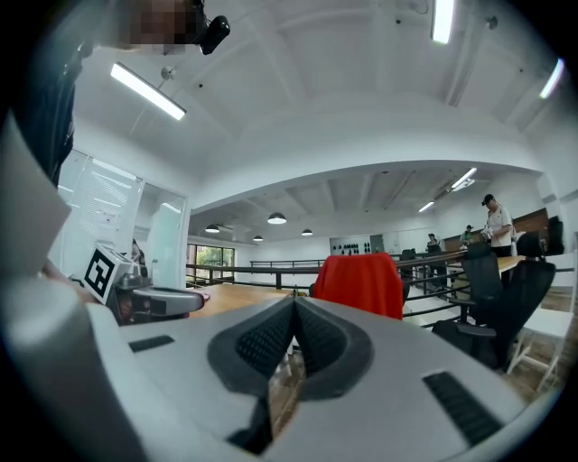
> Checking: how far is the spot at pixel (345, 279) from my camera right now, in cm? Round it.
About 55 cm
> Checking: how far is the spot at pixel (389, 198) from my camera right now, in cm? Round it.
About 543 cm
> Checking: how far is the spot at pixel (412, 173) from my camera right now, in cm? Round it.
About 339 cm
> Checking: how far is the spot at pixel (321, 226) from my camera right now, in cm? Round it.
About 711 cm
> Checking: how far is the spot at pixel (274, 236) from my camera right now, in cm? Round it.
About 738 cm
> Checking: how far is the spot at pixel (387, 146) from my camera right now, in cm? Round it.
About 145 cm
